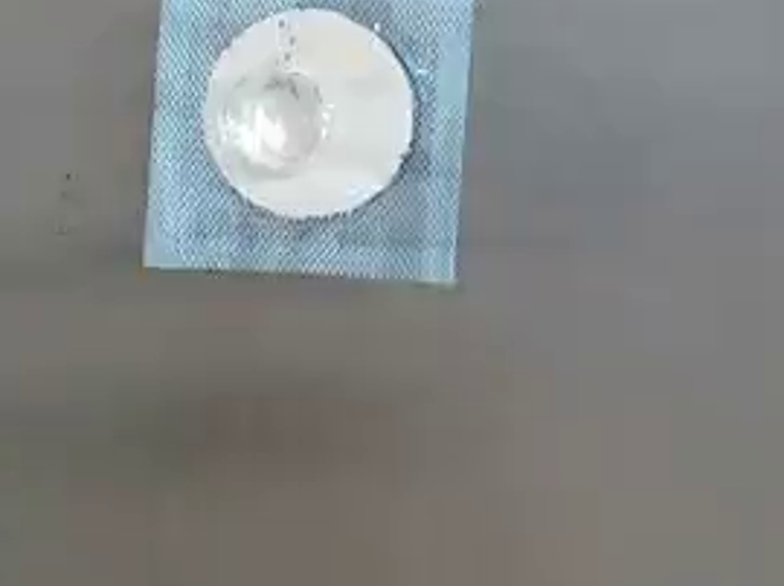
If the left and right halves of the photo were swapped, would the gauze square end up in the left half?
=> no
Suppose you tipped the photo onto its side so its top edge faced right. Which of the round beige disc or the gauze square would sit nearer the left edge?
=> the gauze square
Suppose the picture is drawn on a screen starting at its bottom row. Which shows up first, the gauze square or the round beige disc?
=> the gauze square
